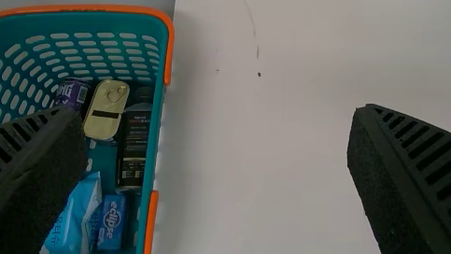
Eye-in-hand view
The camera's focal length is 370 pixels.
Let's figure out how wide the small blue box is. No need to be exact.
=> 0.04 m
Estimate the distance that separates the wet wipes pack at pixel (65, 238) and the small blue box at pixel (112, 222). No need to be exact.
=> 0.06 m
